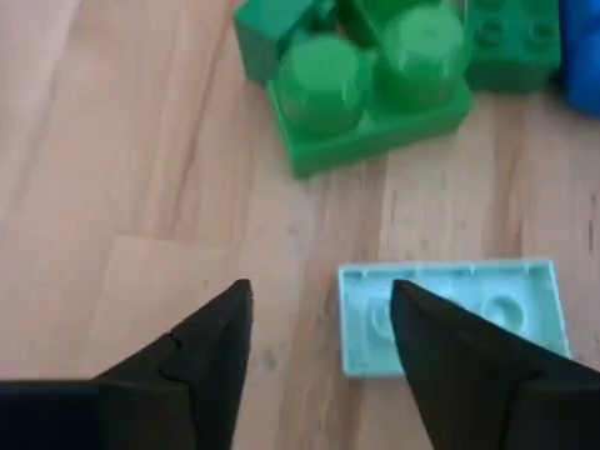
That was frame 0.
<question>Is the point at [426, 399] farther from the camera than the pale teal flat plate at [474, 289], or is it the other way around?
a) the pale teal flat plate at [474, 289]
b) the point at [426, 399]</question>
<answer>a</answer>
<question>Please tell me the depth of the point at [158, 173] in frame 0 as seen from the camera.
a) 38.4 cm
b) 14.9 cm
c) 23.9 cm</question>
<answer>b</answer>
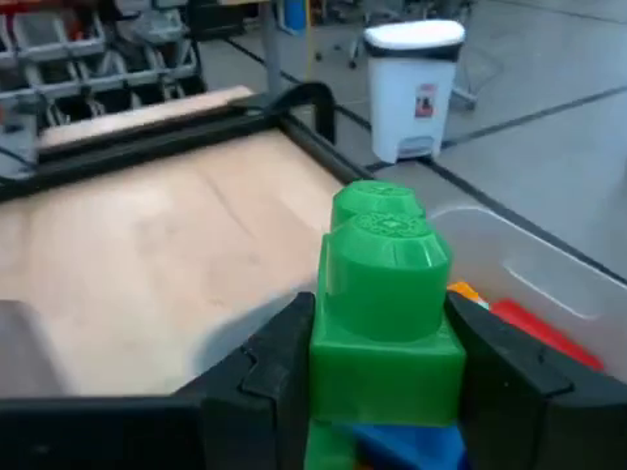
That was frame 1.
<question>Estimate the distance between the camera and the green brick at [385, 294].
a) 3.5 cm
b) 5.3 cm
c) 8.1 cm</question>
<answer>c</answer>
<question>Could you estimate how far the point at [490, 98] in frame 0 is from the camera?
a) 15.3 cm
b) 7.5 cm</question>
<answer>a</answer>
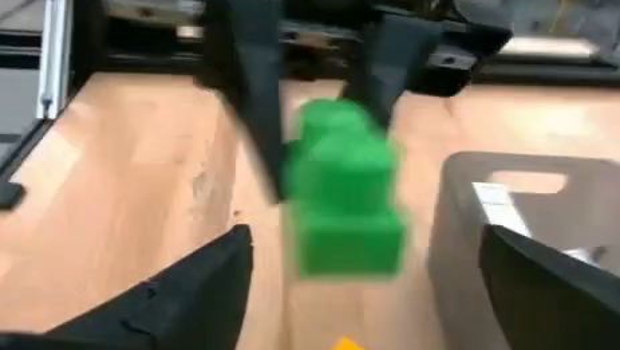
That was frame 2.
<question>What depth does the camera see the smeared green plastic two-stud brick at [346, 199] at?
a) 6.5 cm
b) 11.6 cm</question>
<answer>b</answer>
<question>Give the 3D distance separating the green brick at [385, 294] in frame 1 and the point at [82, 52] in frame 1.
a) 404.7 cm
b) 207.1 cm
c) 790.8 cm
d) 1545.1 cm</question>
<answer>b</answer>
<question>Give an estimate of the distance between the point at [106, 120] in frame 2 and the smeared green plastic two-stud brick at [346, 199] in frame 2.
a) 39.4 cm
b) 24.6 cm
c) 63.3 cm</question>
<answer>a</answer>
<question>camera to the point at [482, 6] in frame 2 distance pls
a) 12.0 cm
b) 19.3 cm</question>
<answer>b</answer>
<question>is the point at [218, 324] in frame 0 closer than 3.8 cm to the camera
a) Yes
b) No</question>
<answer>b</answer>
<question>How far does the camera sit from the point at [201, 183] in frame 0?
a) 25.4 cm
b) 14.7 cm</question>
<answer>b</answer>
